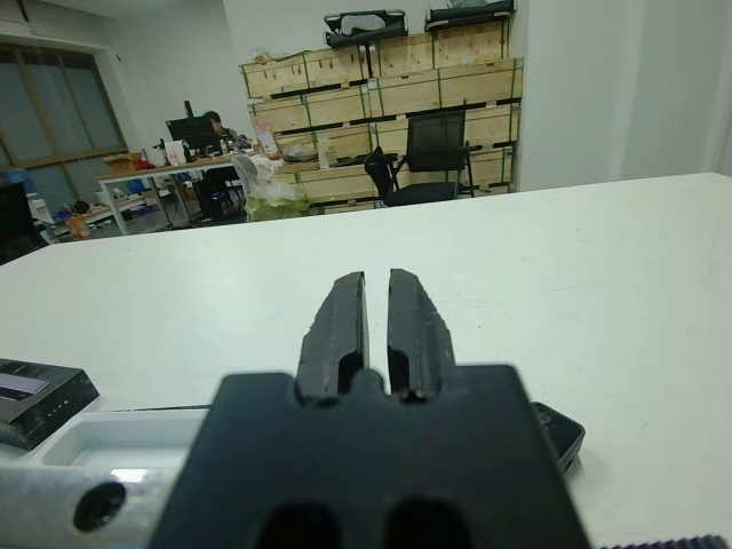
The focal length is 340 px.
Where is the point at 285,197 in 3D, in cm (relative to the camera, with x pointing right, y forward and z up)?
(-69.0, 252.7, 71.7)

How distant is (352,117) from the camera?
272.3 cm

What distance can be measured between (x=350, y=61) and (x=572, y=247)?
279.8 centimetres

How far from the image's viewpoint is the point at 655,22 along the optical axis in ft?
5.860

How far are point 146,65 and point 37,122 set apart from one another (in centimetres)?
128.1

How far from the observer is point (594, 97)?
79.31 inches

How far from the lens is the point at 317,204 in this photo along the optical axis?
2.807m

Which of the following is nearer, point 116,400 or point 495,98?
point 116,400

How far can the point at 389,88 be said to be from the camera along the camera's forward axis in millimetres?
2574

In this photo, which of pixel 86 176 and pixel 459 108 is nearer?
pixel 459 108

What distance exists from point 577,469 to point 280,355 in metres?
0.206

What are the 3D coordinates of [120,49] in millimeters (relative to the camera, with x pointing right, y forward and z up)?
(-2890, 3702, 2738)

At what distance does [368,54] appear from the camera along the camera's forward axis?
8.296 feet

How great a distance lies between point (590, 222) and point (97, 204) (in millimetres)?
5109

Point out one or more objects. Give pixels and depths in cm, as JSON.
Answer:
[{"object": "chair", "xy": [430, 156], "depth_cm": 237.0}, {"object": "seated person", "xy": [212, 127], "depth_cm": 359.1}]

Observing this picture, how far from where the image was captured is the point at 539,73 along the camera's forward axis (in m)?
2.125

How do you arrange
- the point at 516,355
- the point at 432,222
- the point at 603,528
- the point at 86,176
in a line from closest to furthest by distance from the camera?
the point at 603,528
the point at 516,355
the point at 432,222
the point at 86,176

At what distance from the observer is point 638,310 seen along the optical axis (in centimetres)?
25.9
